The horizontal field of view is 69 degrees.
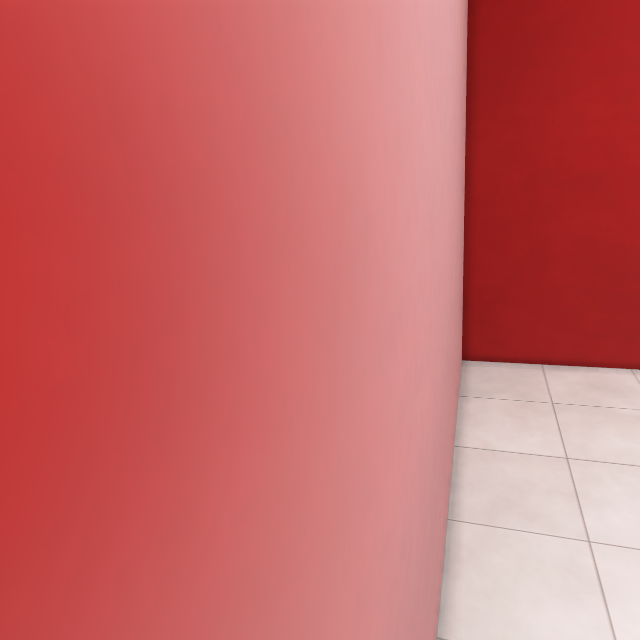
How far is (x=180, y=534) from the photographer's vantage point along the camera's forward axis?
93 millimetres

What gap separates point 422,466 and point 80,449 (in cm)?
51.2

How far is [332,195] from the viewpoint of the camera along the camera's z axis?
0.182 meters

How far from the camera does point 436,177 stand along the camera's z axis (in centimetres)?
60.6

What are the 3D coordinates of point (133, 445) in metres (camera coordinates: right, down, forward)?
(-0.032, 0.021, 0.079)

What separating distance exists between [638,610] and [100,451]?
1.140m

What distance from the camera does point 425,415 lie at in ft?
1.810

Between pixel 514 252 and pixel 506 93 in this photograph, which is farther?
pixel 514 252

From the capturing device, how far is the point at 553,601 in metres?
0.900

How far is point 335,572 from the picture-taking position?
0.200 metres

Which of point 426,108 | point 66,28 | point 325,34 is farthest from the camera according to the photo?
point 426,108

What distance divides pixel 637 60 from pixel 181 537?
1.847 m

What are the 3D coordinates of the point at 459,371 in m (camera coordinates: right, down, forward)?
(0.505, 0.186, 1.688)

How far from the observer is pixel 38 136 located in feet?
0.199

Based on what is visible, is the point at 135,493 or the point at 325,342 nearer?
the point at 135,493

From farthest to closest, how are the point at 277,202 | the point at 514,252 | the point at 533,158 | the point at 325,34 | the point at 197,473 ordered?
the point at 514,252 > the point at 533,158 > the point at 325,34 > the point at 277,202 > the point at 197,473

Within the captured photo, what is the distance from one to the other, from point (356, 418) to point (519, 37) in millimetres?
1689

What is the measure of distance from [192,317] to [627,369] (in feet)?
6.603

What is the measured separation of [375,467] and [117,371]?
0.741 feet

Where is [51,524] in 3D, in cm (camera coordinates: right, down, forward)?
(-3.7, 2.8, 6.4)

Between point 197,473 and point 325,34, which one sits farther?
point 325,34

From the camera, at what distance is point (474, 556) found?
3.323 feet

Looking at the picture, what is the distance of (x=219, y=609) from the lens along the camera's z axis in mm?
108
